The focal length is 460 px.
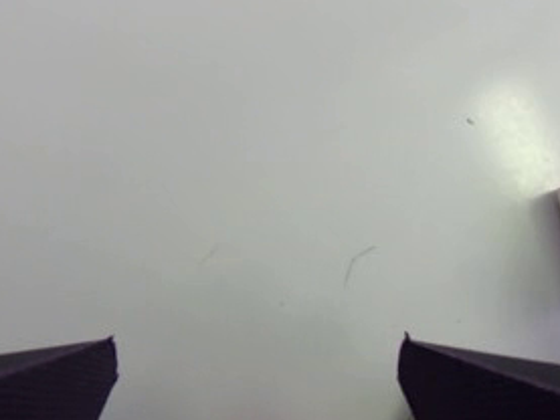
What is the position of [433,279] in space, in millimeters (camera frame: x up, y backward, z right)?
(-31, -202, 71)

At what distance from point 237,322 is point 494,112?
16.6 cm

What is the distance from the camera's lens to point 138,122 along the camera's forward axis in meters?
0.206

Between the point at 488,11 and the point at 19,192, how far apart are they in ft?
0.889

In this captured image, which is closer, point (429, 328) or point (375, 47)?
point (429, 328)

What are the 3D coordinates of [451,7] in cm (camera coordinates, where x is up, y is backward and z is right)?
(11.4, -22.8, 9.7)

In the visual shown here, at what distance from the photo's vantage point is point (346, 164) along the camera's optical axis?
0.208 meters

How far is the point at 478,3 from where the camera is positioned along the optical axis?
230 millimetres

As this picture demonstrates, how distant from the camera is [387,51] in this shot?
220 millimetres

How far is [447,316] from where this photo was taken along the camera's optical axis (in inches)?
7.86

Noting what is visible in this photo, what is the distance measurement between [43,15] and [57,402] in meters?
0.217

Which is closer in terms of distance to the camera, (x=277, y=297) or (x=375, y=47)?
(x=277, y=297)

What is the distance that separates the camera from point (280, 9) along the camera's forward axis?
0.722 ft

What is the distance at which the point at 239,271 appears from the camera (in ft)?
0.647

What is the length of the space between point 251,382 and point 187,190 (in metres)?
0.089

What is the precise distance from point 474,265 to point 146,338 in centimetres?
15.5

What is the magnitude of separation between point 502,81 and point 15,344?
0.924ft

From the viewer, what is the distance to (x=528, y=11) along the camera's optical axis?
23.3 cm

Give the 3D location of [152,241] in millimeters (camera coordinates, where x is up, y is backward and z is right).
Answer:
(-14, -197, -56)

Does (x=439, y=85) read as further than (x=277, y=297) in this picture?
Yes

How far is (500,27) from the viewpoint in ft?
0.750
